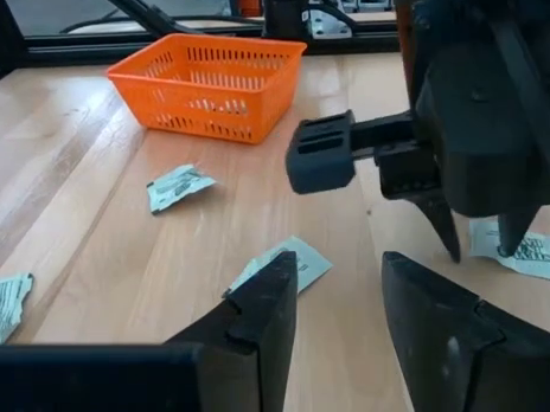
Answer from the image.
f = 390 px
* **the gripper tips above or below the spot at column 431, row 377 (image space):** above
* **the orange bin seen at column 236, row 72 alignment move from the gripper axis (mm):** left: 79, up: 40
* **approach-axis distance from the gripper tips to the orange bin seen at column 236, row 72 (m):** 0.333
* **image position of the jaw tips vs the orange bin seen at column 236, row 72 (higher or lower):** lower
